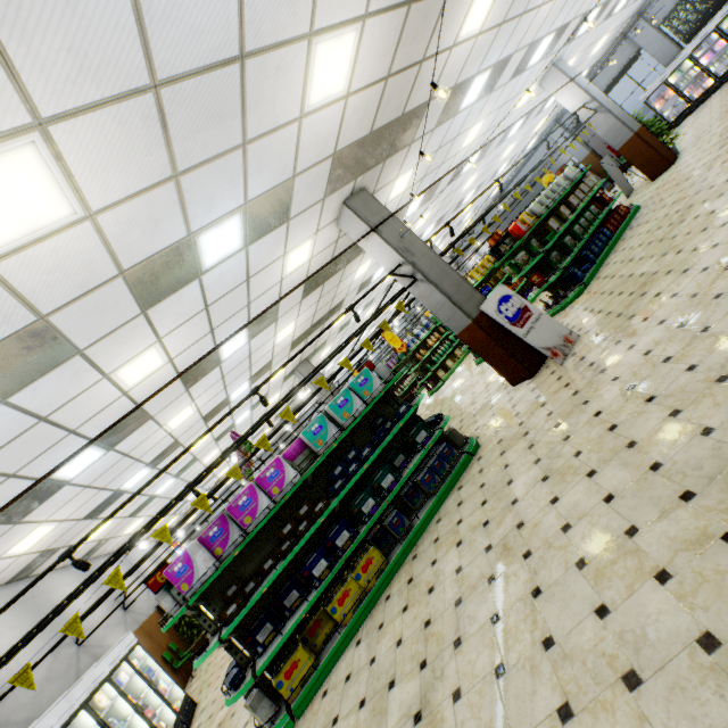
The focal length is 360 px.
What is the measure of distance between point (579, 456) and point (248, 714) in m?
6.30

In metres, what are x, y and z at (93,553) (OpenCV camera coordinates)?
(-9.00, 6.31, 12.13)

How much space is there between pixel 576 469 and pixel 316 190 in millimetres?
5473

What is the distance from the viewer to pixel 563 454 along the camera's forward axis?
4125mm

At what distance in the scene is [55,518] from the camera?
7.58m

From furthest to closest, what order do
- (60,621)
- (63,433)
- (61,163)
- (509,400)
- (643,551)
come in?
(60,621) > (509,400) > (63,433) > (61,163) > (643,551)

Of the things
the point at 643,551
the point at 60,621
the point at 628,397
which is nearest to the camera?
the point at 643,551

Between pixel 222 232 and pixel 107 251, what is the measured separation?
1.54 m

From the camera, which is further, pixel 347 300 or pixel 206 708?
pixel 347 300

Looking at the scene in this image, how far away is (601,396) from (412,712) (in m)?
3.79

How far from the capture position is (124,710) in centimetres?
660

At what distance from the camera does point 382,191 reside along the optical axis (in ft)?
27.6

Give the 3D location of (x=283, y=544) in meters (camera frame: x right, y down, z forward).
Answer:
(-1.11, 2.51, 5.06)

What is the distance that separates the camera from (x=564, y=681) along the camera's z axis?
2.24 meters

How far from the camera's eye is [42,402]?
4.63 meters

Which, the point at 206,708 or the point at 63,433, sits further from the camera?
the point at 206,708

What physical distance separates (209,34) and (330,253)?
5779 mm

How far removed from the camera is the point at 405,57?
17.2 ft

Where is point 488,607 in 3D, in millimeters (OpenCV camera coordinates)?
(1109, 2173, 3242)

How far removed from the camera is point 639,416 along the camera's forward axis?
3.56 m

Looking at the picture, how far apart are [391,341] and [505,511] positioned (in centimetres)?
616

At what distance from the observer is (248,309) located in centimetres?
745

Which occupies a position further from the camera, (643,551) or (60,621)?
(60,621)
